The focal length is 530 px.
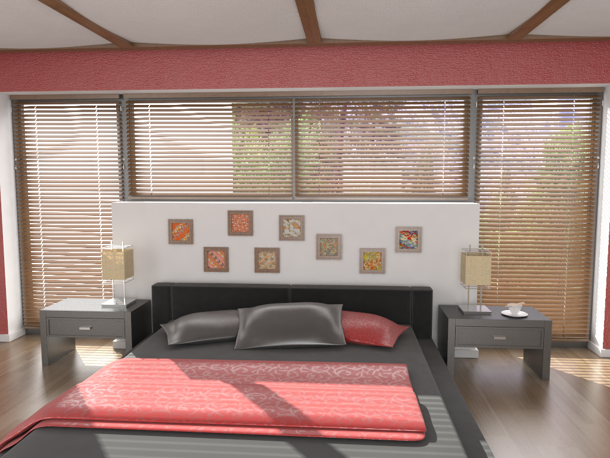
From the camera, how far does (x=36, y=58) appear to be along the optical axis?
429 centimetres

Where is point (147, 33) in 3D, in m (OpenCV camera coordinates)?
(-1.04, -1.29, 3.49)

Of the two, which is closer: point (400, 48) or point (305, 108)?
point (400, 48)

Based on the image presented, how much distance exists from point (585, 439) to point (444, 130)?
242 centimetres

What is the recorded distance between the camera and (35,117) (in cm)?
451

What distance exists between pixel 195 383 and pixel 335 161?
233 cm

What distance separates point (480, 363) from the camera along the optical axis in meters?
4.00

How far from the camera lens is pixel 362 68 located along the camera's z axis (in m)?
4.09

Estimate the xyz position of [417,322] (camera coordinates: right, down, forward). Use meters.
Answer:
(0.84, 0.70, 3.96)

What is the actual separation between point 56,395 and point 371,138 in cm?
295

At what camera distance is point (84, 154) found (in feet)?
15.0

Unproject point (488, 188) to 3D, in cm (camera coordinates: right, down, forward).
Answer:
(150, -33, 433)

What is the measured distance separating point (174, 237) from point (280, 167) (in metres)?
1.04

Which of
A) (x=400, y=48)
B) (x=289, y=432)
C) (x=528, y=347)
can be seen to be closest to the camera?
(x=289, y=432)

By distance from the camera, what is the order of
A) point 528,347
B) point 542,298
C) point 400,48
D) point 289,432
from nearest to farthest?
1. point 289,432
2. point 528,347
3. point 400,48
4. point 542,298

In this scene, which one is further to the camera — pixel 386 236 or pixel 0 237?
pixel 0 237

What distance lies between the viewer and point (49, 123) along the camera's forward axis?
452 cm

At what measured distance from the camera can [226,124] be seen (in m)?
4.46

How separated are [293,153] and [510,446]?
106 inches

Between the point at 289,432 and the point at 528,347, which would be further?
the point at 528,347

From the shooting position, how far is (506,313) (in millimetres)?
3797

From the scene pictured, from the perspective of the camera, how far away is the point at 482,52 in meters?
4.01

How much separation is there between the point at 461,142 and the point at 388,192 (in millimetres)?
705
